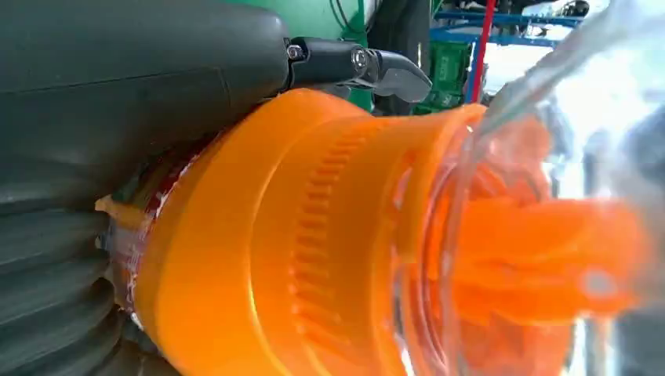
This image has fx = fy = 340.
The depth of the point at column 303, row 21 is 539 millimetres.
